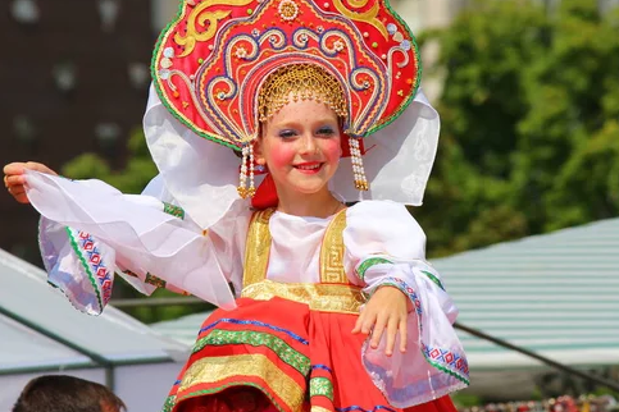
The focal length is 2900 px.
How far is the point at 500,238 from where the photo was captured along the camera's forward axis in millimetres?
39164

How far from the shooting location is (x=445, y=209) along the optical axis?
40466 mm

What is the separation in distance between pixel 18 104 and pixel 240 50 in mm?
64400

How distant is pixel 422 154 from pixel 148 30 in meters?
66.9

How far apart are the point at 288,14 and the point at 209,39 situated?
25 centimetres

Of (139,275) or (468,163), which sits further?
(468,163)

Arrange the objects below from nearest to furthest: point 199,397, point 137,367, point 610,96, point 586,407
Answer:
1. point 199,397
2. point 137,367
3. point 586,407
4. point 610,96

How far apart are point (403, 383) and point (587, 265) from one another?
8598mm

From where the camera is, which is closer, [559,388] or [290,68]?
[290,68]

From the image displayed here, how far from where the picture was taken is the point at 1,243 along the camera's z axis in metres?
71.3

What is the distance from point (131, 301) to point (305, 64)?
5735 mm

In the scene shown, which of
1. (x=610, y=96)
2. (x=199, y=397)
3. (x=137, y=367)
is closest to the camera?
(x=199, y=397)

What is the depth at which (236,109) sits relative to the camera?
8.73 m

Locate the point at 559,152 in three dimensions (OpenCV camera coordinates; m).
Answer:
(3.50, -0.74, 40.63)

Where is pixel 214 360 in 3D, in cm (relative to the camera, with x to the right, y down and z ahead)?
(-27, 44, 822)

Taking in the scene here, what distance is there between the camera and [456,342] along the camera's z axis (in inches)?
318

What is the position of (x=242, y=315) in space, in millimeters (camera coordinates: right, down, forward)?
(-191, 315, 8328)

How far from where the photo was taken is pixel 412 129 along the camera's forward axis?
29.6ft

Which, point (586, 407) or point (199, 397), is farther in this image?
point (586, 407)

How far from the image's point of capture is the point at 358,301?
8.50 meters

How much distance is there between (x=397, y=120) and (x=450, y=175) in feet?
108

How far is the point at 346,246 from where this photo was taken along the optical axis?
8421 mm

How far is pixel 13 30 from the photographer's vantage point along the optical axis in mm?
71540
